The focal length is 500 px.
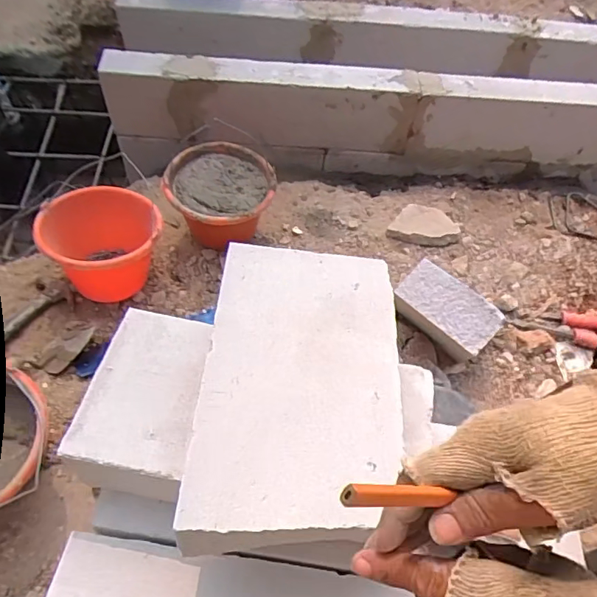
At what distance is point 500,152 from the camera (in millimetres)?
1454

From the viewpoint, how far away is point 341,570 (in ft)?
1.947

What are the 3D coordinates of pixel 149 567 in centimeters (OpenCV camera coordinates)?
(-16.9, 30.7, 57.6)

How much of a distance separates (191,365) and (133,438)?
0.108 metres

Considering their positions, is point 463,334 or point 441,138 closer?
point 463,334

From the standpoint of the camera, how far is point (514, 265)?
4.216 ft

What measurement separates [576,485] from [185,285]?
39.16 inches

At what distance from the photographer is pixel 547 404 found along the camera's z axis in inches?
11.42

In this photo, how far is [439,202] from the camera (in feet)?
4.456

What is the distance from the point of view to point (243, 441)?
47.1 centimetres

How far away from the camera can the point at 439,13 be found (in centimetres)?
151.5

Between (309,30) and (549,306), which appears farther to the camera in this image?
(309,30)

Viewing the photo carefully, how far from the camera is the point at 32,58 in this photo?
6.473ft

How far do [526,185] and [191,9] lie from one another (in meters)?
1.114

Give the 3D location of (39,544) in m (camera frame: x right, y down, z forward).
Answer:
(-0.430, 0.408, 0.837)

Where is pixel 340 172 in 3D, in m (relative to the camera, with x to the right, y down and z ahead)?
(0.124, -0.374, 1.502)

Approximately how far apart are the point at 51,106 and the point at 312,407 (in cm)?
202.9

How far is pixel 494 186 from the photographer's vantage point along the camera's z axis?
150.0 cm

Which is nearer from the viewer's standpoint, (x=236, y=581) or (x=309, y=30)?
(x=236, y=581)

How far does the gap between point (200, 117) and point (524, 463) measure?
1323 millimetres

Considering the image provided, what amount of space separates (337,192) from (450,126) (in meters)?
0.364

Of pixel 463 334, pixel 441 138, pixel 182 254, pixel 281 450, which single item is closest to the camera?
pixel 281 450

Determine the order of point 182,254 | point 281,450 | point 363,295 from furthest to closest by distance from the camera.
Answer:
point 182,254 > point 363,295 > point 281,450
